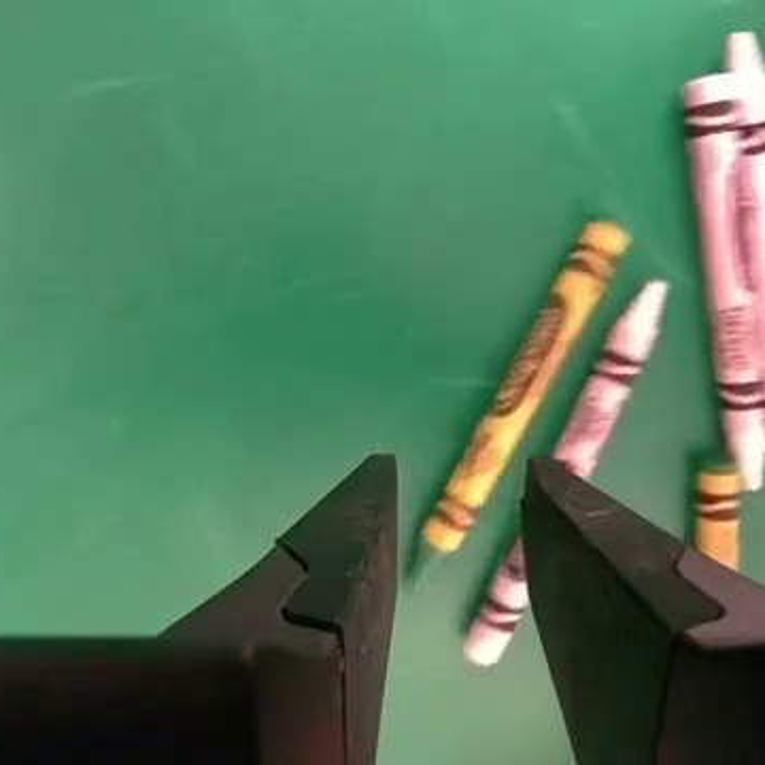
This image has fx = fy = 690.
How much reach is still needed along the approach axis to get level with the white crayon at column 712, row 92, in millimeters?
60
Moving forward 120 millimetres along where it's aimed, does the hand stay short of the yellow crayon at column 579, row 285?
No.
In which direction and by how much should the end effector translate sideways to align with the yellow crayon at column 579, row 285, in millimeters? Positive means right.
+27
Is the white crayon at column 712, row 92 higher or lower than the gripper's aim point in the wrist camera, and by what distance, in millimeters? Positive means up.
+62
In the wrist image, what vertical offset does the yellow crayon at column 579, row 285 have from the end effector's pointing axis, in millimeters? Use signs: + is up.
+23
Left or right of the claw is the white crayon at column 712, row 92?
right
